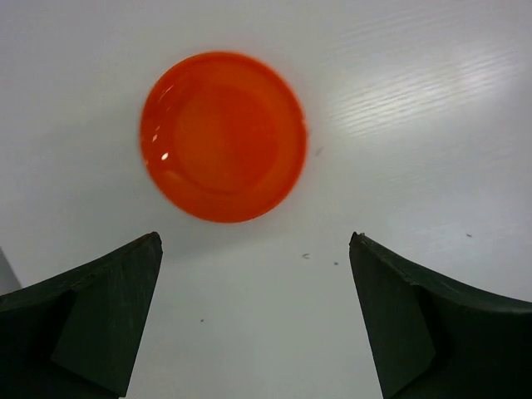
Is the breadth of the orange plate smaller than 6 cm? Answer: nope
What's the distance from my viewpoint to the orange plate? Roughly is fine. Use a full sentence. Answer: From where the picture was taken, the orange plate is about 30 cm away.
